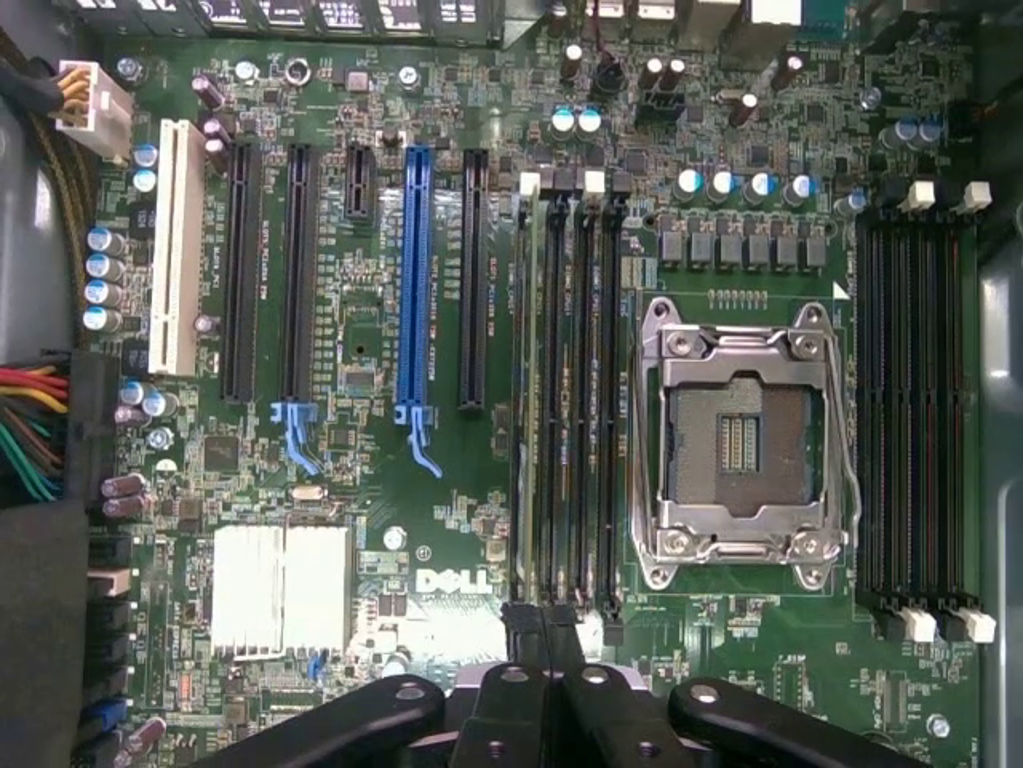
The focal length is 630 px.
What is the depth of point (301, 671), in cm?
21.8
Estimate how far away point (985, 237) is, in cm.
23.0
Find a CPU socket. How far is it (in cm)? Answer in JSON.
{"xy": [744, 487], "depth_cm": 22.3}
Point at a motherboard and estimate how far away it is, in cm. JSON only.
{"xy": [569, 316], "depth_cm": 22.5}
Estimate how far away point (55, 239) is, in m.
0.212
